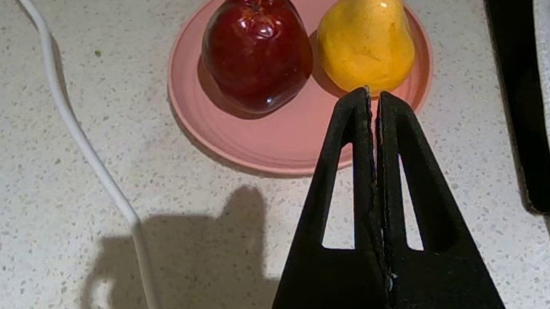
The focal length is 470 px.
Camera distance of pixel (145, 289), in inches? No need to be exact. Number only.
12
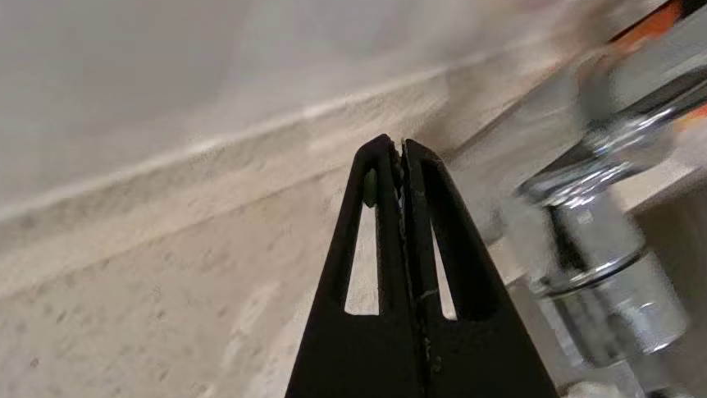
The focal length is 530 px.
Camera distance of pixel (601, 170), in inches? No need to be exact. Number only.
7
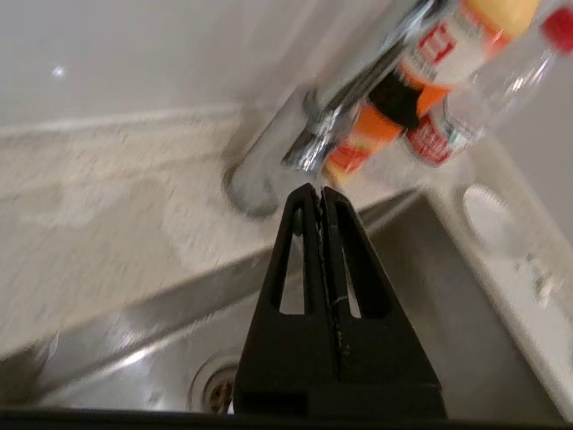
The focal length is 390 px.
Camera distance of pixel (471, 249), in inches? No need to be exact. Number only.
19
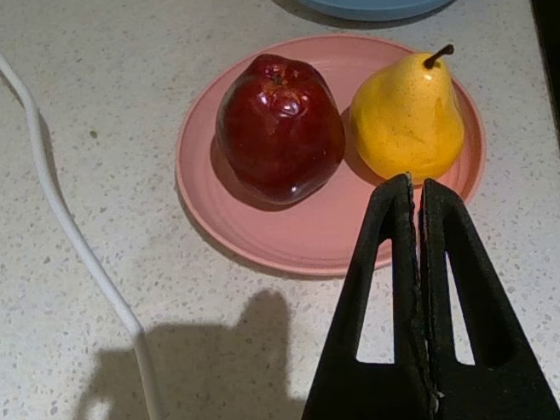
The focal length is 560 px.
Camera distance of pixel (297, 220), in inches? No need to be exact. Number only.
14
